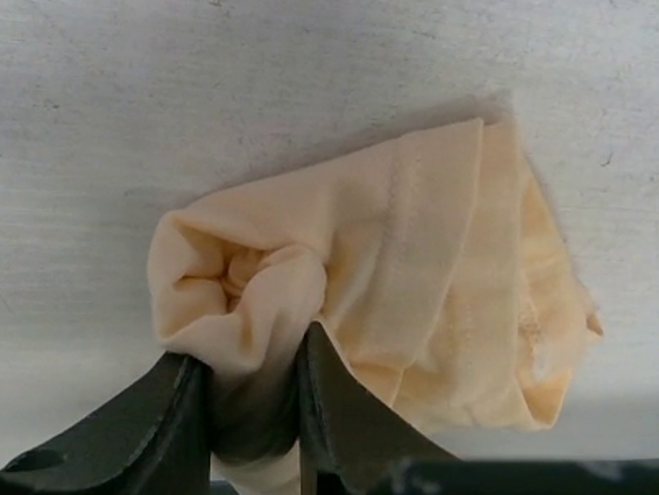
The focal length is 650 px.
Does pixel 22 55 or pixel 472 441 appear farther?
pixel 472 441

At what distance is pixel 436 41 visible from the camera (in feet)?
0.411

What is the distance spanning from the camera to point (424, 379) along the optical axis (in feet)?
0.578

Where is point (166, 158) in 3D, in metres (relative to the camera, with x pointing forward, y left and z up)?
(0.131, 0.033, 0.018)

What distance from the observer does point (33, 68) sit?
112 millimetres

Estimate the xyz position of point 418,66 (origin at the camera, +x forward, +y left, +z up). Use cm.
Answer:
(12.8, -1.7, 3.5)

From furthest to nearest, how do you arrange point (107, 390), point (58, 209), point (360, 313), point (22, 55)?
1. point (107, 390)
2. point (360, 313)
3. point (58, 209)
4. point (22, 55)

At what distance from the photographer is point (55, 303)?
5.98 inches

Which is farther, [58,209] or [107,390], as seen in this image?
[107,390]

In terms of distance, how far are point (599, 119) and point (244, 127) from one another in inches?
3.11

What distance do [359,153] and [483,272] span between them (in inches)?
1.82

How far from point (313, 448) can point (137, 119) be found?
75 millimetres

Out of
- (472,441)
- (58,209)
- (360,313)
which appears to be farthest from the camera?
(472,441)

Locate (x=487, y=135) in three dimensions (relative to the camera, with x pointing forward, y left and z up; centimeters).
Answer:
(14.2, -3.4, 2.4)

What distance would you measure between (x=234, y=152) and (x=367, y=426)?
0.224ft

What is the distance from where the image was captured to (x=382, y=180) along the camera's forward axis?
138 millimetres

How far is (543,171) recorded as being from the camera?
0.509 feet

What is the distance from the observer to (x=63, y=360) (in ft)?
0.547

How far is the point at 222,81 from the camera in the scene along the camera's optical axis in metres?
0.121

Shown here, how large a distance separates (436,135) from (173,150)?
0.055 m

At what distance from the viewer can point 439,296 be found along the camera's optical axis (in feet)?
0.511

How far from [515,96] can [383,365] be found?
0.072 m

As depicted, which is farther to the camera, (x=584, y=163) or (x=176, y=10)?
(x=584, y=163)
